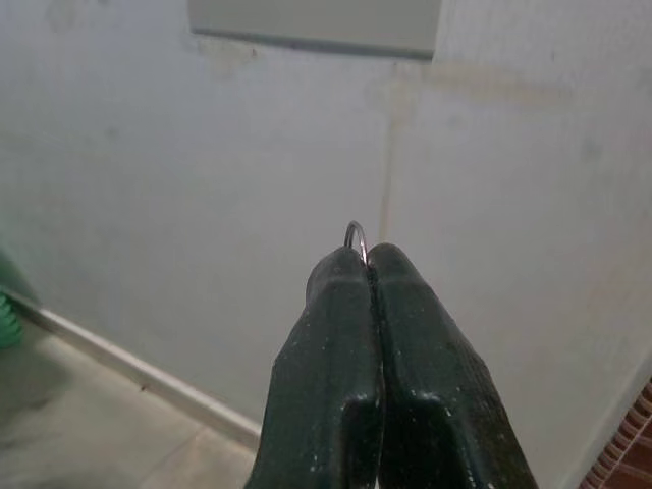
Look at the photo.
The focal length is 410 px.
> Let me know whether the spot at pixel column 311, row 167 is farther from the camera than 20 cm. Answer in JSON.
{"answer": true}
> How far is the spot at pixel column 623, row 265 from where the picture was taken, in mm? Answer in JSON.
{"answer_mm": 392}
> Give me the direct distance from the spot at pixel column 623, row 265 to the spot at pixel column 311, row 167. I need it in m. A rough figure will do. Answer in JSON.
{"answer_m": 0.34}
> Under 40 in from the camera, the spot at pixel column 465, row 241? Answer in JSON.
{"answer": true}
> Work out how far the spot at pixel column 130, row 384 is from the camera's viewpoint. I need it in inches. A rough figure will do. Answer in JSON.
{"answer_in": 40}
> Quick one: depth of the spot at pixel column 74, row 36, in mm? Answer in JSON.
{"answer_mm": 585}
